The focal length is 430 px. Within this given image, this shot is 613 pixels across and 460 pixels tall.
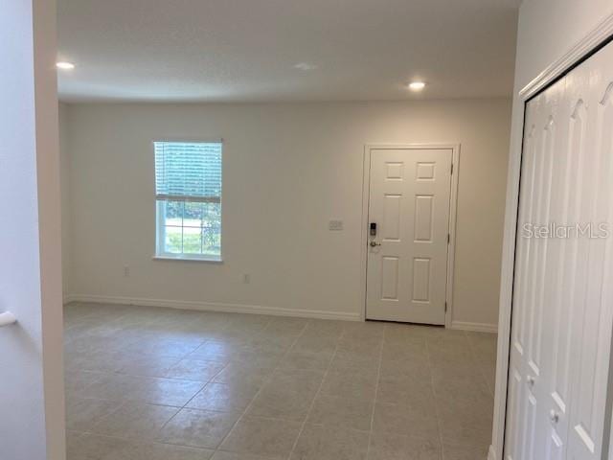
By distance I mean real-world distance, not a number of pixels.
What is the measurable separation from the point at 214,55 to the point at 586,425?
3.04m

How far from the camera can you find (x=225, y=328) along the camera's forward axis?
15.4 feet

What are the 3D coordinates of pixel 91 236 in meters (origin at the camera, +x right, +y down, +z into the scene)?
(-2.79, 0.08, 5.54)

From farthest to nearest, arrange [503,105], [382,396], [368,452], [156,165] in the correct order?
[156,165] → [503,105] → [382,396] → [368,452]

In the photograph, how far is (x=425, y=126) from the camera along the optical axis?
4664mm

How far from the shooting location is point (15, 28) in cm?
142

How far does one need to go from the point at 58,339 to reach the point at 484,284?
4235 mm

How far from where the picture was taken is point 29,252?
1.47 metres

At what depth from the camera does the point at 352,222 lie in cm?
491

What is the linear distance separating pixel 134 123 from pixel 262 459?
14.2 ft

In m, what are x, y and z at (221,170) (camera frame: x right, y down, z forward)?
(-1.02, -0.72, 5.16)

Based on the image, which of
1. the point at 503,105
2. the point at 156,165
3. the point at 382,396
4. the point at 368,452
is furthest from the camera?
the point at 156,165

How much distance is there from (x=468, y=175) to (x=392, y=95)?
1.20 meters

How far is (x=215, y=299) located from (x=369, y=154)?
2.58 metres

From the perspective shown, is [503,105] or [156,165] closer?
[503,105]

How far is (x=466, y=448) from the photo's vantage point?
101 inches

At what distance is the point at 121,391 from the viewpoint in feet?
10.4

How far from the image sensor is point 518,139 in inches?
82.0

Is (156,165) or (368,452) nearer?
(368,452)

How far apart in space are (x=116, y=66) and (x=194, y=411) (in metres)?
2.78

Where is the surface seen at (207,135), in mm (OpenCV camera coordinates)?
(-1195, -1137, 5148)

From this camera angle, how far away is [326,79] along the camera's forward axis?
3.78 metres

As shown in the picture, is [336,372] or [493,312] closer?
[336,372]
